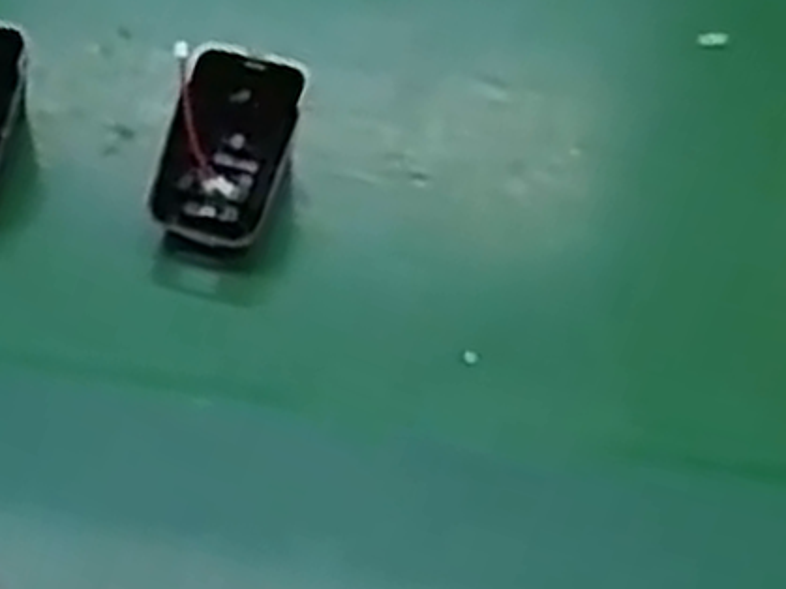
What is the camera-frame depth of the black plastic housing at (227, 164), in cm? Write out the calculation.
Edges: (246, 51), (203, 253)
Actual span across the view: about 7.4 cm
Span in the image = sqrt((246 - 203)^2 + (253 - 51)^2) = 207 px
Focal length: about 1490 px
Depth = focal length * actual span / span in the image = 1490 * 7.4 / 207 = 53.3 cm
